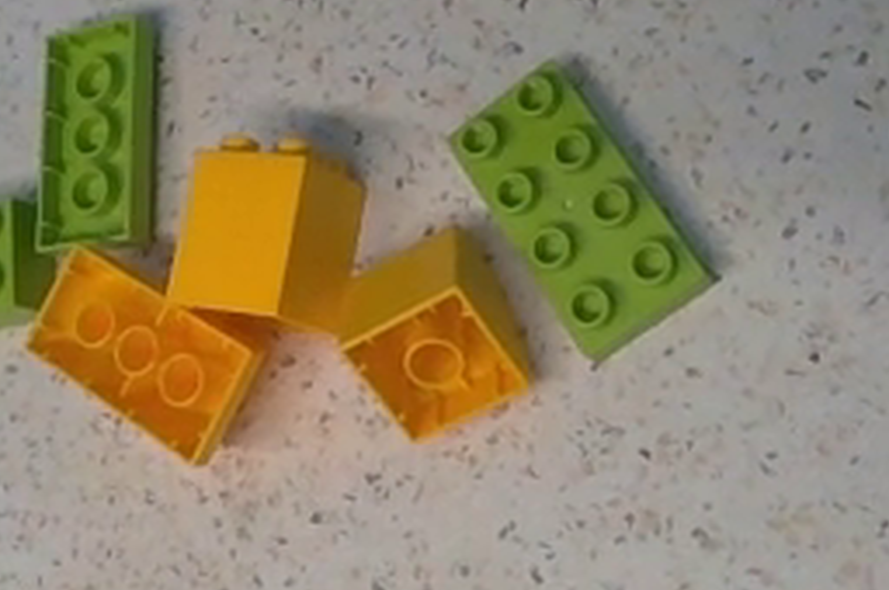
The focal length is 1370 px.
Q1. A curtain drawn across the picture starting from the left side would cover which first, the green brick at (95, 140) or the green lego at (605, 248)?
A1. The green brick

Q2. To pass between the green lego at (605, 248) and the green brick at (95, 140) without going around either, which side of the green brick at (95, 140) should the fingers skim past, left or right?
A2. Right

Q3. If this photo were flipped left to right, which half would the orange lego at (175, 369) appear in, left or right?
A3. Right

